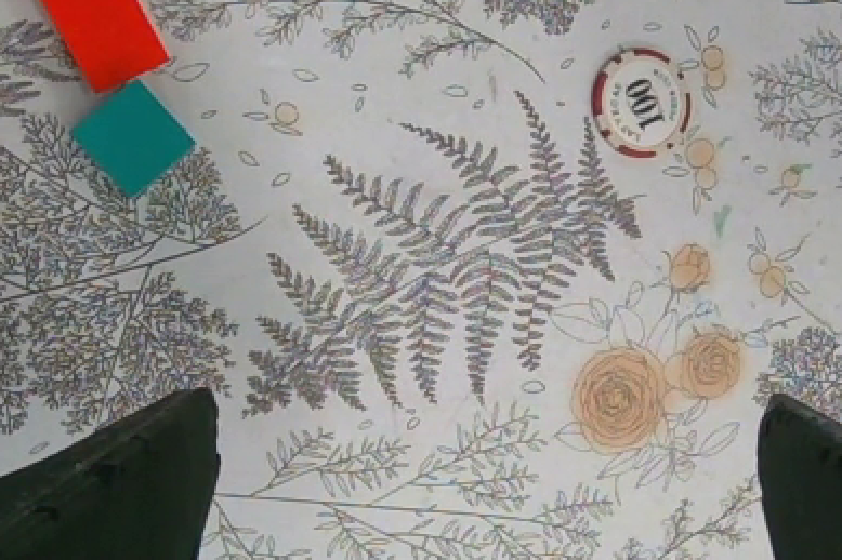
How wide do my fingers need to spread to hold the teal block at pixel [135, 141] in mm? Number only.
25

